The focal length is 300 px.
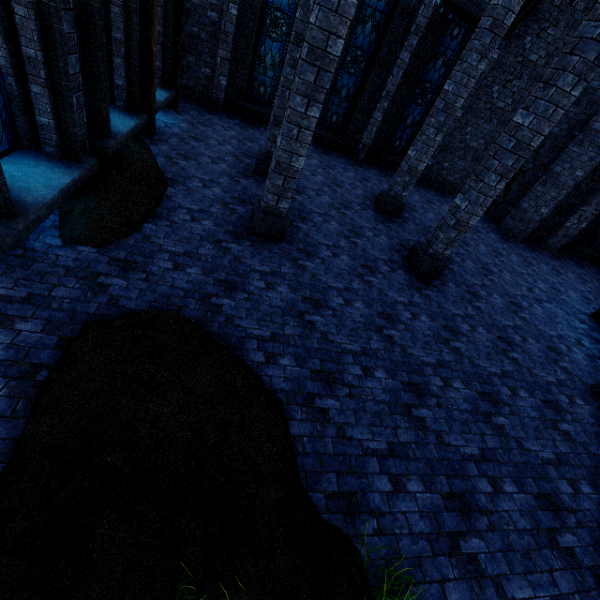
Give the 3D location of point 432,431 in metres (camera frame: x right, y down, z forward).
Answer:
(1.84, 1.83, 4.16)

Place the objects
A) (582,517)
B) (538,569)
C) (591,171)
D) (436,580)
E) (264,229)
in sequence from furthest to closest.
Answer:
(591,171), (264,229), (582,517), (538,569), (436,580)

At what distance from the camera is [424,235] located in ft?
30.8

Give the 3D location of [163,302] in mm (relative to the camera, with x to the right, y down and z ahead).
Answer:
(-1899, 33, 4176)

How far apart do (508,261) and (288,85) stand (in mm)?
9003

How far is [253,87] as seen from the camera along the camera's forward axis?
37.1 ft

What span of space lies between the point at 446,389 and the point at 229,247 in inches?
176

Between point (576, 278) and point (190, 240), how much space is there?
46.2 feet

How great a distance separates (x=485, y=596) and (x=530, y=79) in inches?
620

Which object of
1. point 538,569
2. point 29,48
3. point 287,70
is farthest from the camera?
point 287,70

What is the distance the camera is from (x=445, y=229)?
661 centimetres

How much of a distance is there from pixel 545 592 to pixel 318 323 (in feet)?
13.0

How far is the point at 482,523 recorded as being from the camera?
3.48 m

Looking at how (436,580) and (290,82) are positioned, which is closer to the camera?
(436,580)

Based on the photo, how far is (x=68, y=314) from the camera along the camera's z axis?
3578 mm

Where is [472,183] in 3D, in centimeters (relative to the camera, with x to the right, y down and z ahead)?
(353, -238, 612)

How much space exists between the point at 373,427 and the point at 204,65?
12.5m

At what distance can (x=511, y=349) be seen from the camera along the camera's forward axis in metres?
6.38

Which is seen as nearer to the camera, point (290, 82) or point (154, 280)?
point (154, 280)

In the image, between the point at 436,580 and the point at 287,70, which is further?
the point at 287,70

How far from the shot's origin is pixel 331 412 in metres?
3.83

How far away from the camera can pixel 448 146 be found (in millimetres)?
12922

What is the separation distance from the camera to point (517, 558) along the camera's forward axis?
3332mm
